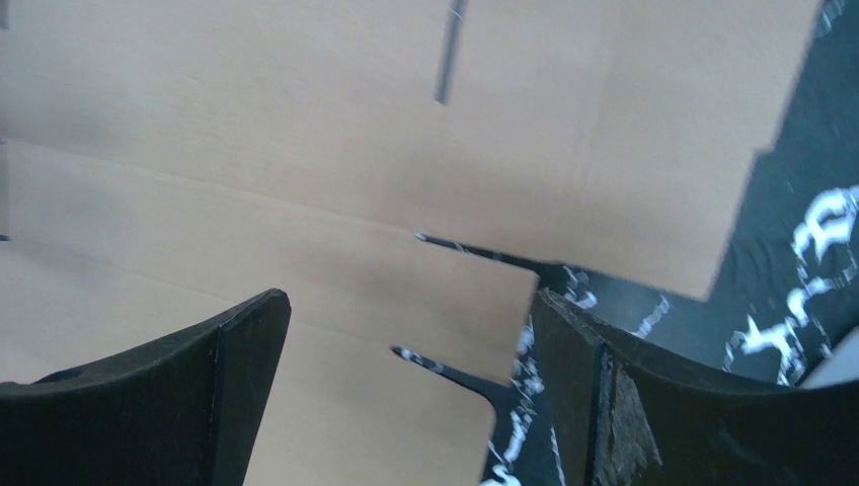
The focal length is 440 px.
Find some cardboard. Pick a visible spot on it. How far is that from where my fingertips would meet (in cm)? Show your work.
Where the fingertips would meet: pixel (407, 299), depth ≈ 14.9 cm
Cardboard: pixel (579, 157), depth ≈ 18.6 cm
Ahead = object depth - fingertip depth = 18.6 - 14.9 = 3.7 cm
Right of the fingertips ≈ 7.1 cm
Down from the fingertips ≈ -5.6 cm
Straight-line distance = √(ahead² + right² + down²) = √(3.7² + 7.1² + (-5.6)²) = 9.8 cm
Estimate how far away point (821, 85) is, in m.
0.163
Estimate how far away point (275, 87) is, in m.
0.211
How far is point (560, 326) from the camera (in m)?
0.119
